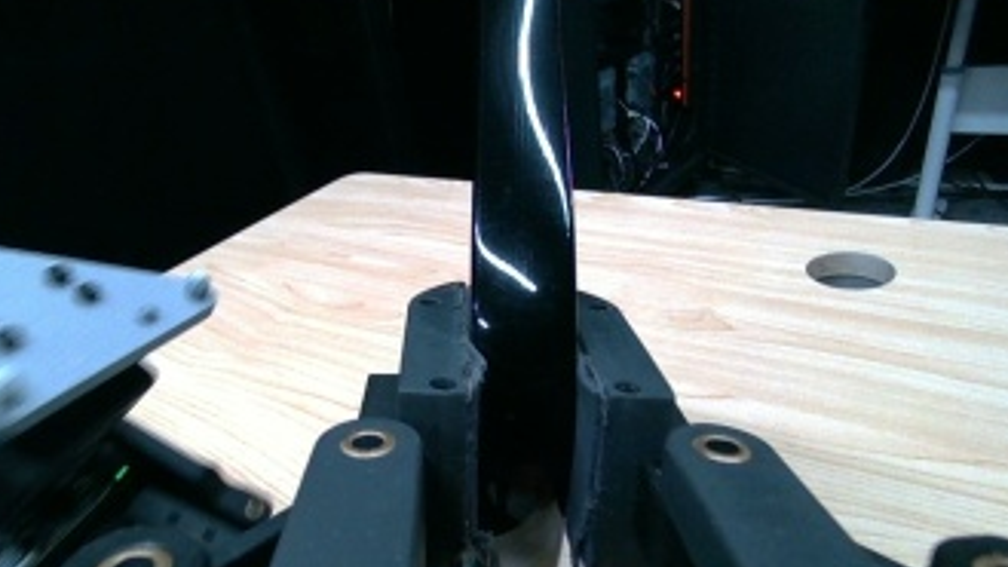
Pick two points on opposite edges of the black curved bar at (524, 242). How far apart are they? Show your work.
Real span ~ 1.3 cm
Opposite edges: (473, 242), (571, 242)
Apparent span = 571 - 473 = 98 px
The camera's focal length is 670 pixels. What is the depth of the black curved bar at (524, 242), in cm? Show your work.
Depth = focal length * real span / apparent span = 670 * 1.3 / 98 = 8.9 cm
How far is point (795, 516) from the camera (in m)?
0.061
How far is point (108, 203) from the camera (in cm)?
112.8
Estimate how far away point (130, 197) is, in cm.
115.7
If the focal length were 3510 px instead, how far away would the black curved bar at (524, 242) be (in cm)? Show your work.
Depth = focal length * real span / apparent span = 3510 * 1.3 / 98 = 46.6 cm
